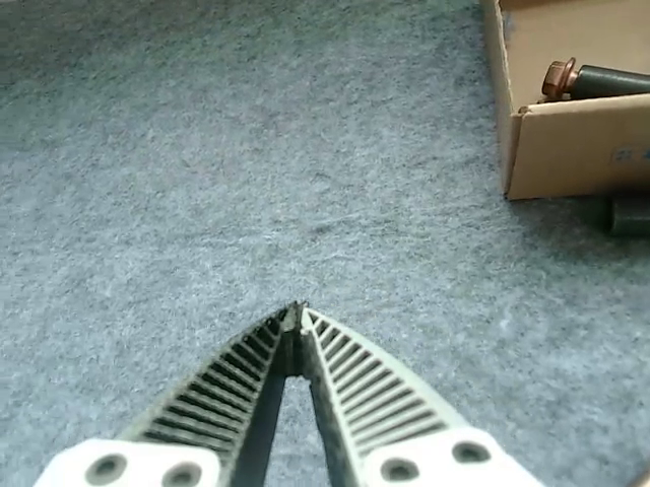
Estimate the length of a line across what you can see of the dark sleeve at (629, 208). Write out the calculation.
Actual size ≈ 1.5 cm
Edge pixels: (629, 195), (629, 234)
Size in pixels = 234 − 195 = 39 px
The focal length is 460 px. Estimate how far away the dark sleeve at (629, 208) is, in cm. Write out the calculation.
Distance = focal length × actual size / size in pixels = 460 × 1.5 / 39 = 17.7 cm
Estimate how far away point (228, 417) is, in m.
0.089
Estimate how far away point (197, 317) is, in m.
0.212
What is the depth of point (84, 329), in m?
0.226
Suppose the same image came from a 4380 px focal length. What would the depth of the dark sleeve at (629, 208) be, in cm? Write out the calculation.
Distance = focal length × actual size / size in pixels = 4380 × 1.5 / 39 = 168.5 cm
